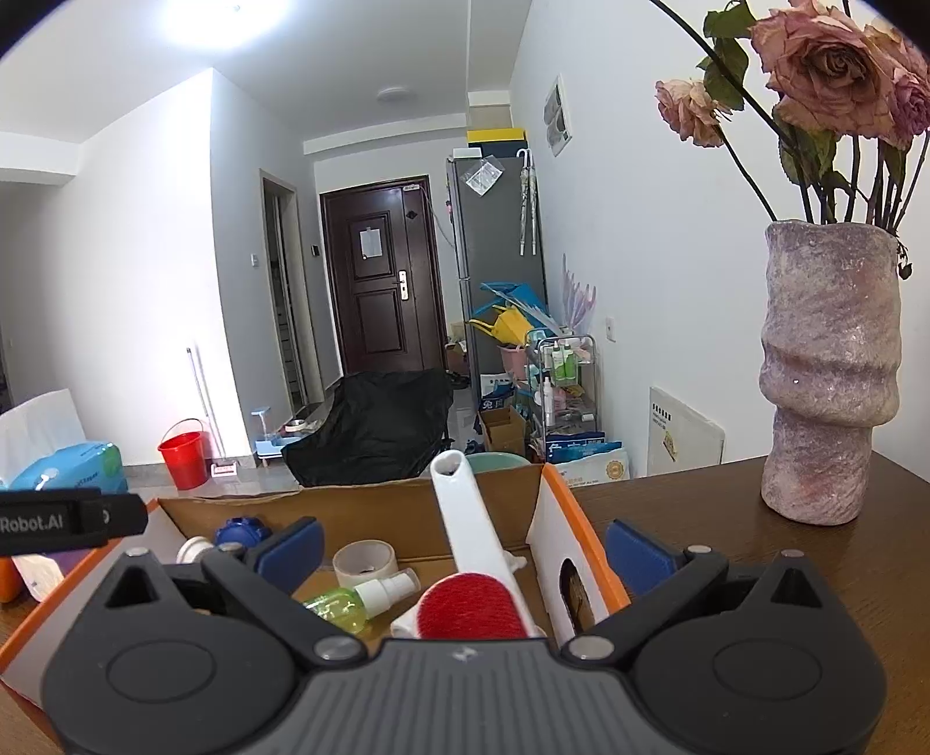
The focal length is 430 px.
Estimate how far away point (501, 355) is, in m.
2.737
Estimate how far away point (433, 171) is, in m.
3.928
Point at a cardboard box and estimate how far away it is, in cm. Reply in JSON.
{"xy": [501, 425], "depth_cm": 212.5}
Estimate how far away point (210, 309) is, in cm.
221.9
